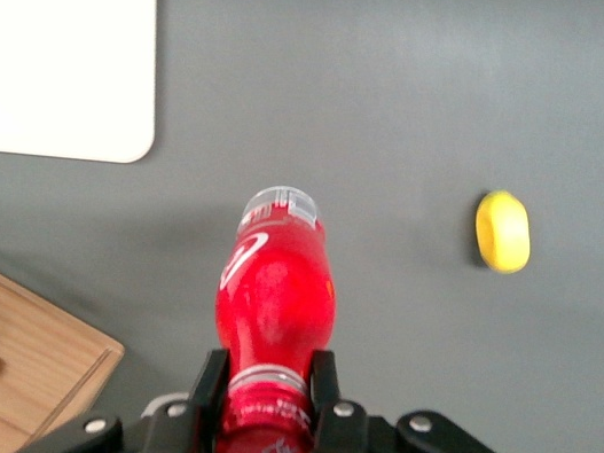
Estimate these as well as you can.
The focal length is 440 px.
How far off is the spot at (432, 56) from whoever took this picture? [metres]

0.459 m

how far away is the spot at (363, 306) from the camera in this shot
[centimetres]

52.4 cm

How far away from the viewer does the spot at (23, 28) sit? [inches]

17.2 in

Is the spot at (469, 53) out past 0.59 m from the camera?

No

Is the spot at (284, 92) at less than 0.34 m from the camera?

No

